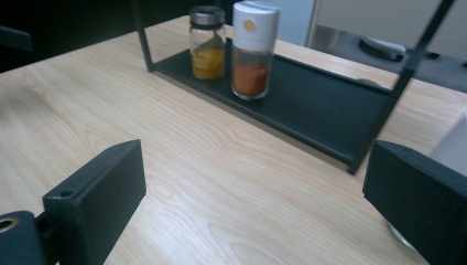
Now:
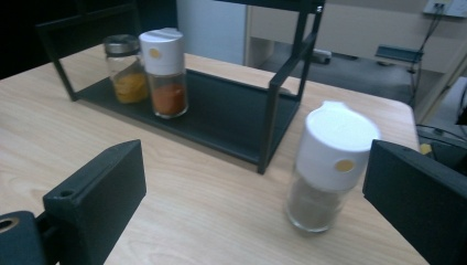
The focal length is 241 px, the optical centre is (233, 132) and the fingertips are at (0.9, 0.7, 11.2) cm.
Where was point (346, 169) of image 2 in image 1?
out of view
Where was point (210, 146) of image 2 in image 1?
[292, 135]
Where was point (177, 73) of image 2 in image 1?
[268, 50]
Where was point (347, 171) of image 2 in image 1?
out of view
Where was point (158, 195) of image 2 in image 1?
[237, 180]
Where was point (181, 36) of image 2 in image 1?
[278, 9]
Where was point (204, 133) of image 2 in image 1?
[284, 119]
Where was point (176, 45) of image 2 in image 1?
[273, 19]
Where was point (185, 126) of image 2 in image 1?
[265, 110]
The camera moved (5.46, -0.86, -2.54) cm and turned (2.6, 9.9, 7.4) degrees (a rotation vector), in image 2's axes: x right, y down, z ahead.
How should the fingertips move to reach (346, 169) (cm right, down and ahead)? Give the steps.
Match in image 1: out of view, so can't triangulate
Estimated depth ≈ 17.5 cm
Right of the camera = (x − centre x) × depth ÷ focal length = (346 − 233) × 17.5 ÷ 241 = 8.2 cm
Down from the camera = (y − centre y) × depth ÷ focal length = (169 − 132) × 17.5 ÷ 241 = 2.7 cm
Offset = (right, down, depth) − fingertips = (8.2, 2.7, 17.5) − (0.9, 0.7, 11.2) = (7.3, 2.0, 6.3) cm
Between the fingers? no
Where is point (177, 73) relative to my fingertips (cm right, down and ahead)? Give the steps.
Match in image 1: (268, 50)
Lens distortion: small
With the camera's turn undone = (268, 50) rotated by (-2.6, -9.9, -7.4) degrees = (216, 61)
Disparity in x = 216 − 177 = 39 px
Pixels from centre = 216 − 233 = -17 px
Depth = (focal length × move right − pixels from centre × move ahead) ÷ disparity = (241 × 5.46 − (-17) × (-2.54)) ÷ 39 = (1315.86 − 43.18) ÷ 39 = 1272.68 ÷ 39 = 32.6 cm
Right of the camera = (x − centre x) × depth ÷ focal length = (177 − 233) × 32.6 ÷ 241 = -7.6 cm
Down from the camera = (y − centre y) × depth ÷ focal length = (73 − 132) × 32.6 ÷ 241 = -8.0 cm
Offset = (right, down, depth) − fingertips = (-7.6, -8.0, 32.6) − (0.9, 0.7, 11.2) = (-8.5, -8.7, 21.4) cm
Between the fingers? no
